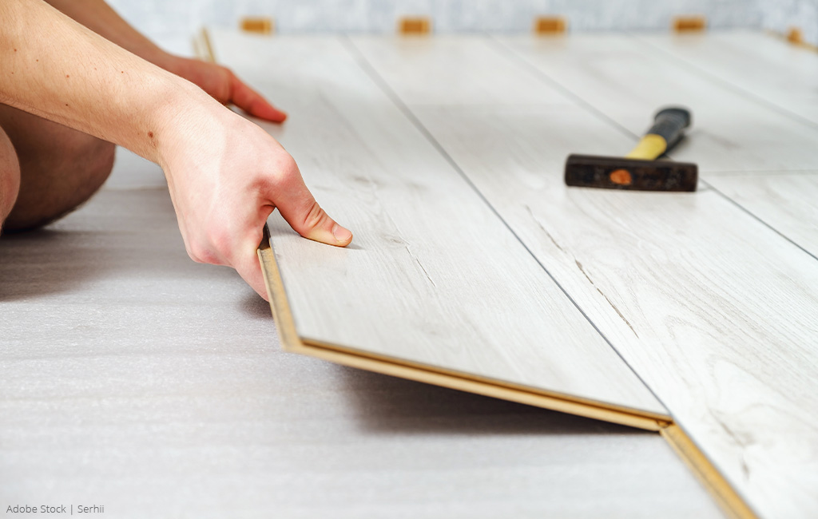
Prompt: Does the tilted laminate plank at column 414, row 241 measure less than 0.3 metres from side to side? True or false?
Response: True.

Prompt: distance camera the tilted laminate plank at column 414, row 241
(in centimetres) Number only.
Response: 93.1

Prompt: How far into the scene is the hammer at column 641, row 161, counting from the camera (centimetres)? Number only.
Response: 108.4

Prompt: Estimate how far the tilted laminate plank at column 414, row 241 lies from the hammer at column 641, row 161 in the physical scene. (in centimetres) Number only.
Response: 26.7

